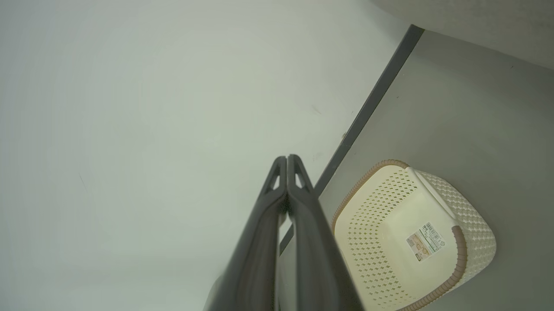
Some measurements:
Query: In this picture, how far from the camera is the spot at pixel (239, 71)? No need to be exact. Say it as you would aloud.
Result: forty-nine centimetres
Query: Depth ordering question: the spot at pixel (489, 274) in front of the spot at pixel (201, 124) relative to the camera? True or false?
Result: true
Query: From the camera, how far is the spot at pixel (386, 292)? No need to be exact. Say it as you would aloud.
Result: forty-four centimetres
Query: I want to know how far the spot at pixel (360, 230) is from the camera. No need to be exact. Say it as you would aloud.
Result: fifty-four centimetres
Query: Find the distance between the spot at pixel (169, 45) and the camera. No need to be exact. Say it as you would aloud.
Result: forty-two centimetres
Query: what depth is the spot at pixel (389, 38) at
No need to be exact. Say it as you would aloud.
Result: fifty-one centimetres
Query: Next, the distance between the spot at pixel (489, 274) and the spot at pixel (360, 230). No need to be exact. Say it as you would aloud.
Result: twenty-five centimetres
